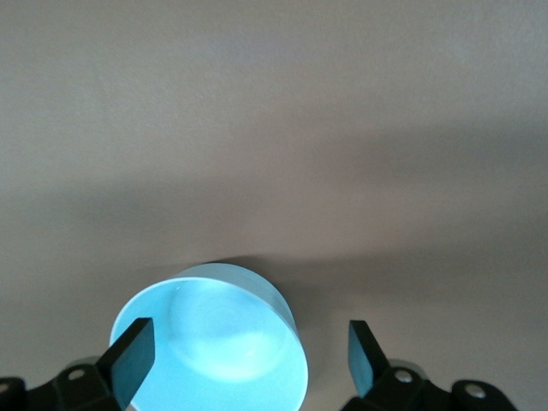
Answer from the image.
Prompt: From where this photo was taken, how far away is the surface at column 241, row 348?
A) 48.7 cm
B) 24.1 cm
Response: B)

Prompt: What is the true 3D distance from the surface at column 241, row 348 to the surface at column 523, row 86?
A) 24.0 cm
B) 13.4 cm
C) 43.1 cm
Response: A)

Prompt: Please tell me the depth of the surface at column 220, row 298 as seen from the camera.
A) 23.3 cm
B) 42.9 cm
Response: A)

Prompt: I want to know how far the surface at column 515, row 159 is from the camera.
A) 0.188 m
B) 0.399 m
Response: A)

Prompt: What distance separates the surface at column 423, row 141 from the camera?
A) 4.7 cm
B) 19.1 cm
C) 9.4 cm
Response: B)

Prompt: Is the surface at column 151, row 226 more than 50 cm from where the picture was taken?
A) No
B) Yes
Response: A)

